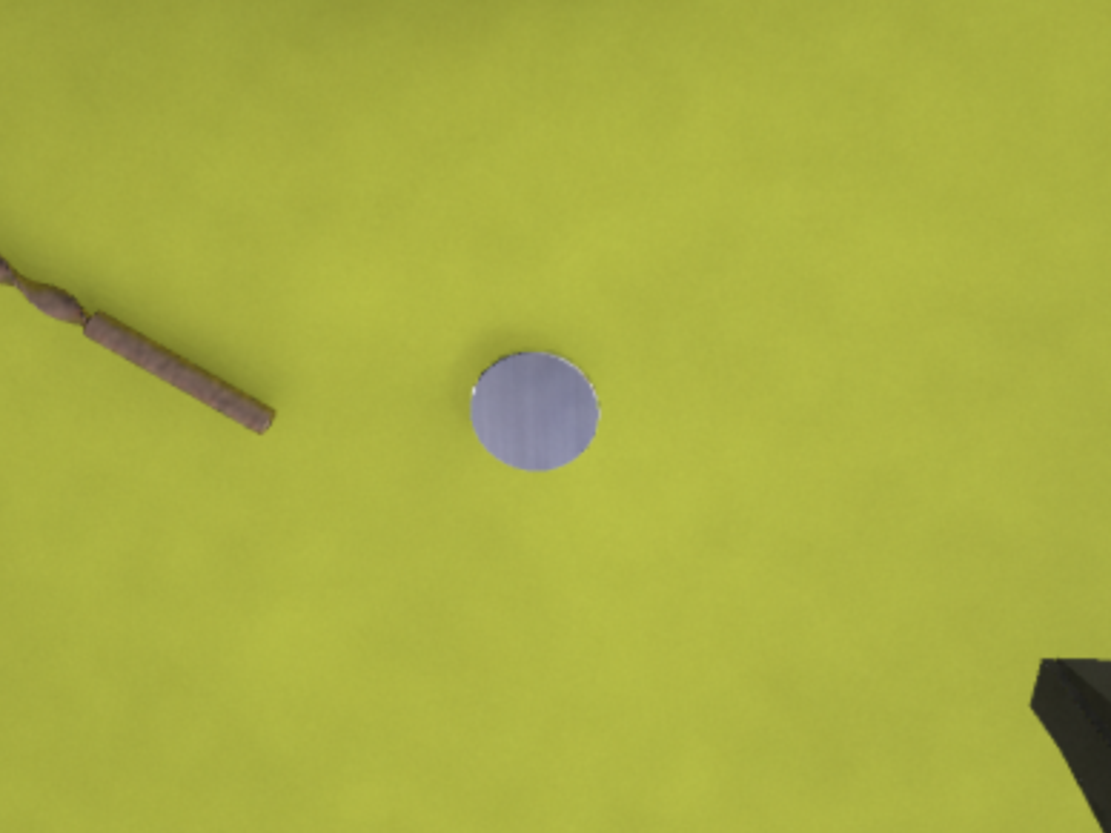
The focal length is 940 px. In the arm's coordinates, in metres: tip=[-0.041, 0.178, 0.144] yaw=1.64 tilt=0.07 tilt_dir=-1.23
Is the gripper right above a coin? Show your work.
Coin: at (534, 410)
Where the gripper would land: (495, 424)
Offset right in the image ≈ 0.005 m
Offset up in the image ≈ 0.003 m
Image right, in the arm's axes = (cos(yaw), sin(yaw)) = (cos(1.64), sin(1.64)) = (-0.069, 0.998)
Image up, in the arm's axes = (-sin(yaw), cos(yaw)) = (-0.998, -0.069)
Move = offset right × image right + offset up × image up = 0.005 × (-0.069, 0.998) + 0.003 × (-0.998, -0.069) = (-0.003, 0.005) m
New position = tip + move = (-0.041, 0.178) + (-0.003, 0.005) = (-0.044, 0.183) m
Length of the move = √((-0.003)² + 0.005²) = 0.006 m
Lined up (within 0.02 m)? 0.006 < 0.02, so yes
